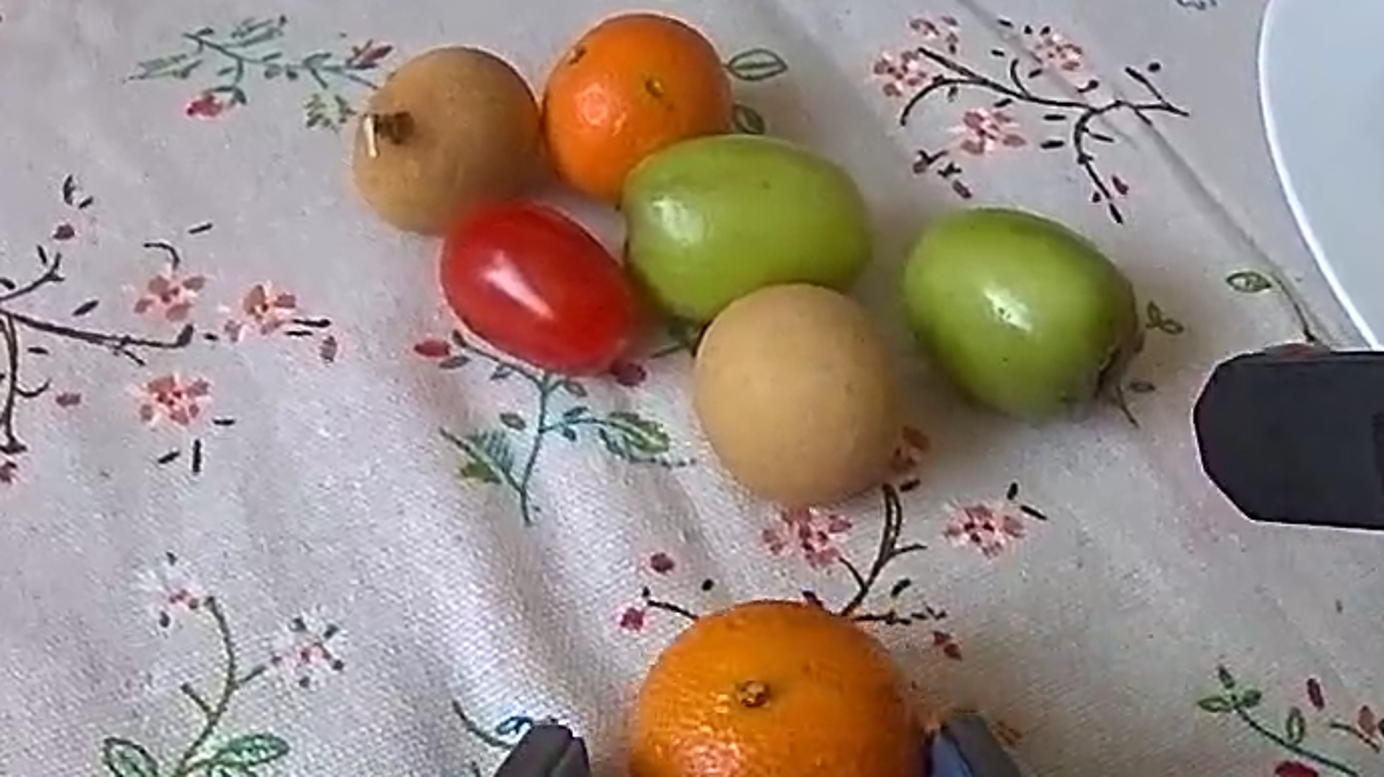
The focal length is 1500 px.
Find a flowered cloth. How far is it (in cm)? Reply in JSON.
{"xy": [3, 454], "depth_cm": 19.4}
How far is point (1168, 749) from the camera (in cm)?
18.5
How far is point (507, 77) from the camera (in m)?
0.222
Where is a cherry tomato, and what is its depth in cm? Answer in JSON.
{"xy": [539, 284], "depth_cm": 20.5}
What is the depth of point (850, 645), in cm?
15.5
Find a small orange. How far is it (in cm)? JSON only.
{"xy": [772, 727], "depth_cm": 14.8}
